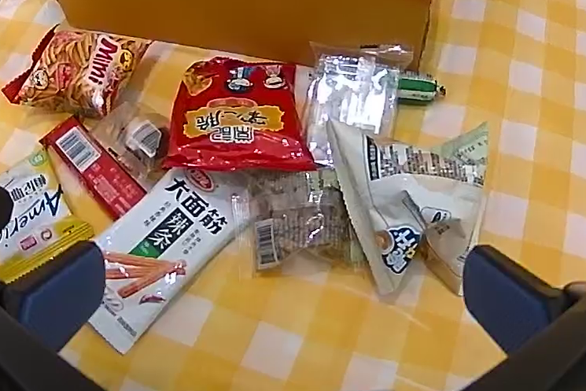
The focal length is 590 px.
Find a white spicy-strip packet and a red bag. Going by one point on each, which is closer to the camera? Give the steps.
White spicy-strip packet: pixel (162, 249), depth ≈ 33.0 cm
Red bag: pixel (237, 119), depth ≈ 36.6 cm
Compare the depths: 33.0 < 36.6
Answer: white spicy-strip packet
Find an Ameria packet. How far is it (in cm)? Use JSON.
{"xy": [28, 226], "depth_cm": 34.1}
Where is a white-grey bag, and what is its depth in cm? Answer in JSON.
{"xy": [414, 202], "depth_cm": 29.4}
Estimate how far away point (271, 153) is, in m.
0.348
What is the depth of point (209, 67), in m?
0.415
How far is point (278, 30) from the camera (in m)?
0.414
